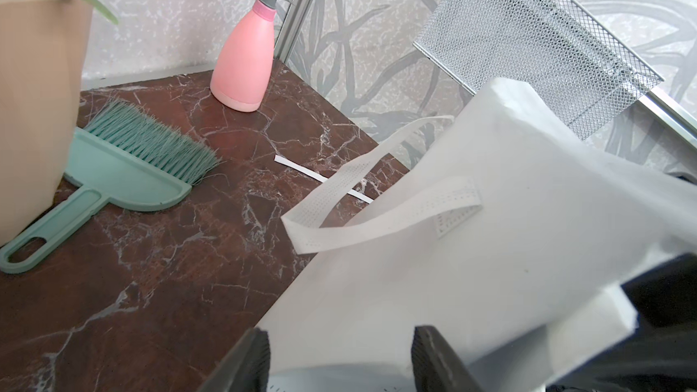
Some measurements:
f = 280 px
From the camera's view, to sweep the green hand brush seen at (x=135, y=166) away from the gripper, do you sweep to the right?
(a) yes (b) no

(b)

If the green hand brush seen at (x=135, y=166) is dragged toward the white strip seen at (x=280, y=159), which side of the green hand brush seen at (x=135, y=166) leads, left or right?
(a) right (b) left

(a)

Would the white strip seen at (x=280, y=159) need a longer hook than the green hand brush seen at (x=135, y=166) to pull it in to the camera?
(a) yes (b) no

(a)

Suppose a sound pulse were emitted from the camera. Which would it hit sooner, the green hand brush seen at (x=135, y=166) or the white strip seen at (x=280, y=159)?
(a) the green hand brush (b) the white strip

(a)

